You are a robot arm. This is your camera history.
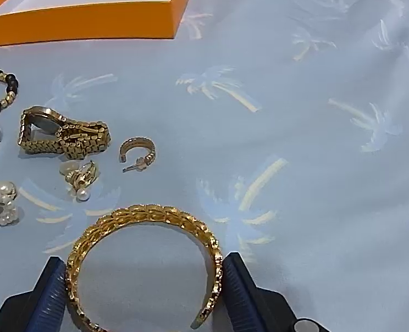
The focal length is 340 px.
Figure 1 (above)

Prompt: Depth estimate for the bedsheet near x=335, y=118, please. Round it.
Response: 7 inches

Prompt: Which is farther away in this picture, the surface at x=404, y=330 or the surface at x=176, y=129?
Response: the surface at x=176, y=129

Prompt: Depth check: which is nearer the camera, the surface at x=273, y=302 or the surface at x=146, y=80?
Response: the surface at x=273, y=302

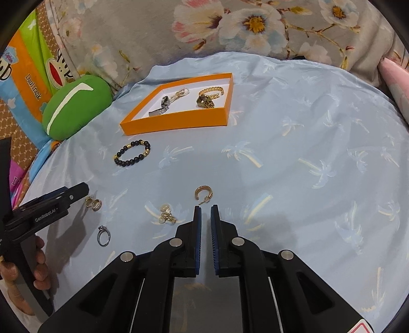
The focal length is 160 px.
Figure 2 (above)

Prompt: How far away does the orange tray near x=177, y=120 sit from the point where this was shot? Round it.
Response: 10 inches

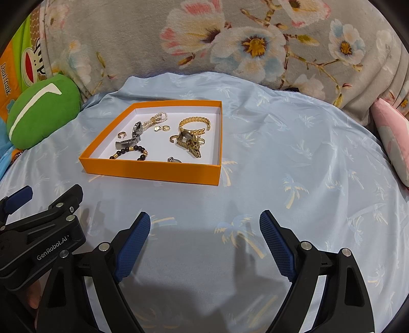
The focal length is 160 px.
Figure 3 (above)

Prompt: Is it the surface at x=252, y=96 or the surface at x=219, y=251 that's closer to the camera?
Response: the surface at x=219, y=251

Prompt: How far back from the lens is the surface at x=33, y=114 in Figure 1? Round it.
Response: 6 inches

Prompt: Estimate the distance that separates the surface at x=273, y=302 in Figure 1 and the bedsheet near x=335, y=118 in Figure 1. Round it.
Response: 5 inches

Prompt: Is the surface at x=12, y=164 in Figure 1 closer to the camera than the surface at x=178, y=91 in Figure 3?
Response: yes

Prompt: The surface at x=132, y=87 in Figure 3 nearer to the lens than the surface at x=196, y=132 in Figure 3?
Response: no

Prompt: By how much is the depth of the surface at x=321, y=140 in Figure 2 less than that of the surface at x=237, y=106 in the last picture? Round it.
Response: 6 inches

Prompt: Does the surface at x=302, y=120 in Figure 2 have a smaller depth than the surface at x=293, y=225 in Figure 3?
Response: no

